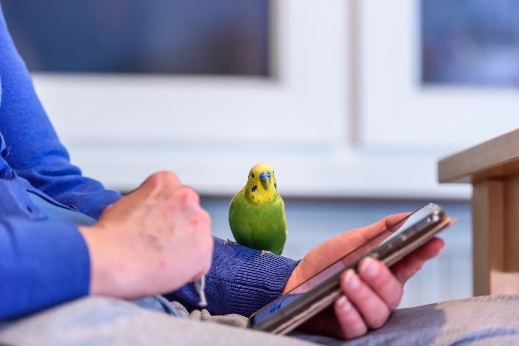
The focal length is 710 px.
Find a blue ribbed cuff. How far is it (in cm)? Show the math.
Pixel: (259, 282)
Edge pixels: (232, 308), (287, 257)
Size in pixels = sqrt((287 - 232)^2 + (308 - 257)^2) = 75 px
True size: about 5.8 cm
Distance from the camera = focal length * true size / size in pixels = 710 * 5.8 / 75 = 54.9 cm
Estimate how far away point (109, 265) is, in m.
0.38
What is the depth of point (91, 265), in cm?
37.3
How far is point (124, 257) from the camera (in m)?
0.38
